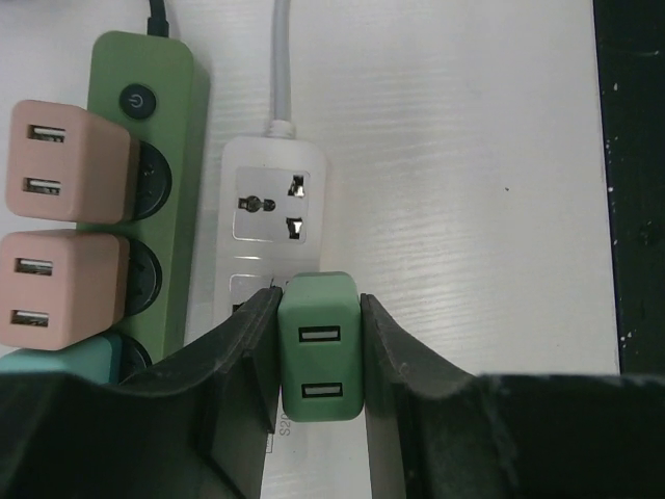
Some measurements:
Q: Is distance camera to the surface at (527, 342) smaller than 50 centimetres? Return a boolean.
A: True
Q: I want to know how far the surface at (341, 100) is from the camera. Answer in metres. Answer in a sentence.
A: From the viewpoint of this photo, the surface at (341, 100) is 0.216 metres away.
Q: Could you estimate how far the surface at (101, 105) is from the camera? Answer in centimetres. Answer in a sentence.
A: In camera coordinates, the surface at (101, 105) has a depth of 17.9 centimetres.
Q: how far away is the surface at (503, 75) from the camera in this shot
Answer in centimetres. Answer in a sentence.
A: In this image, the depth of the surface at (503, 75) is roughly 22.1 centimetres.
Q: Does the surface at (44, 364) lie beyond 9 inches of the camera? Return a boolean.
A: False
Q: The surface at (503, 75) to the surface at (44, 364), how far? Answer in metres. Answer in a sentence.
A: The direct distance between the surface at (503, 75) and the surface at (44, 364) works out to 0.250 metres.
